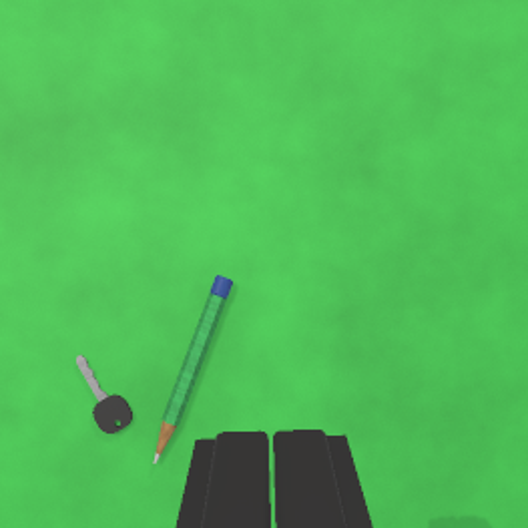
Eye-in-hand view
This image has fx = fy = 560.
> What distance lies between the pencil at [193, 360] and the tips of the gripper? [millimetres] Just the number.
218
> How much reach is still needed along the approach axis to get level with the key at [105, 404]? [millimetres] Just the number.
203
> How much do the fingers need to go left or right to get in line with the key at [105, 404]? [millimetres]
95 left
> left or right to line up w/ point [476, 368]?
right
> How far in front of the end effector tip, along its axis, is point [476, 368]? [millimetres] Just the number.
221
